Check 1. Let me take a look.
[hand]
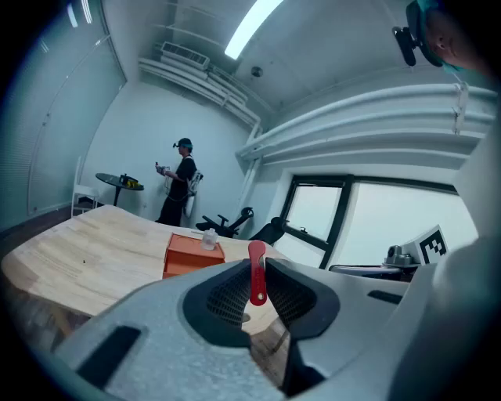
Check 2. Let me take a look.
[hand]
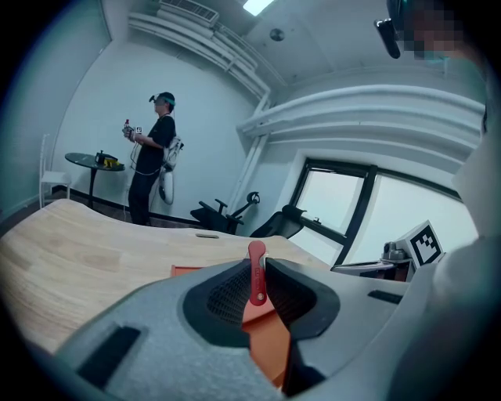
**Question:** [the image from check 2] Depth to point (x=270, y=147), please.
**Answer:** ~1.95 metres

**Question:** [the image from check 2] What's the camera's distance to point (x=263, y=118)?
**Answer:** ~1.45 metres

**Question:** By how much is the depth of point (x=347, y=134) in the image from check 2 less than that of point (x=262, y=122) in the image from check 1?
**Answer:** 1.39 metres

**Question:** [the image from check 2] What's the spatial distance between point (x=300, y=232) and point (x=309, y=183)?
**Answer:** ~0.72 metres

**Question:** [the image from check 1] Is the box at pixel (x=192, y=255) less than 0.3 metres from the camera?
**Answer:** No

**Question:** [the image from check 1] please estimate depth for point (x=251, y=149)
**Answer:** ~2.06 metres

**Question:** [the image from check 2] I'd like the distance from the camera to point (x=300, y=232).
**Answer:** ~1.51 metres

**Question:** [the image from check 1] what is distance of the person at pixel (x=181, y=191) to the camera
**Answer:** ~1.62 metres

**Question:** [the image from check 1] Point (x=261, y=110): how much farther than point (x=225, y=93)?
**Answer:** ~0.66 metres

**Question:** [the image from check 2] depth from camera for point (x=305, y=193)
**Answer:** ~1.62 metres

